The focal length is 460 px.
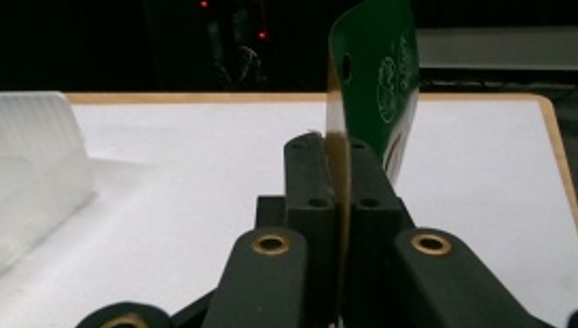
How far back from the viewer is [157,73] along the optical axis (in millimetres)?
1563

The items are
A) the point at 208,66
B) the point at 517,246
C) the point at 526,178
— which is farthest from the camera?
the point at 208,66

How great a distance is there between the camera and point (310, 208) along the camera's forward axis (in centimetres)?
8.1

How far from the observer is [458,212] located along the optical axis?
325 millimetres

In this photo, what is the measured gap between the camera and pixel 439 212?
1.077ft

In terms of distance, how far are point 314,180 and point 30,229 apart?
1.119 feet

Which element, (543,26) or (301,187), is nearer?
(301,187)

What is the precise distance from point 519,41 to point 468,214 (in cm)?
150.6

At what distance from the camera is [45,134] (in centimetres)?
42.1

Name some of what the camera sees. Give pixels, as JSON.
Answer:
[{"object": "snack pouch", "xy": [373, 77]}]

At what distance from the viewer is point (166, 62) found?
1.593 metres

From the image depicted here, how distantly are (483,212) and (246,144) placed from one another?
0.234 m

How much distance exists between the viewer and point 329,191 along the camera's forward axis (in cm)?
8.7

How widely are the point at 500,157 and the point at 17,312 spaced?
37.6 cm

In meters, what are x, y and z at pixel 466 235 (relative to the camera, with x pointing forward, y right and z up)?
(0.305, 0.117, -0.047)

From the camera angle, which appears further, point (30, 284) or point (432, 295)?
point (30, 284)

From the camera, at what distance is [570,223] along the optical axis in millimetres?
298

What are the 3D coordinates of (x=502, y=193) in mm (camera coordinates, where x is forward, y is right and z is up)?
(337, 156, -21)
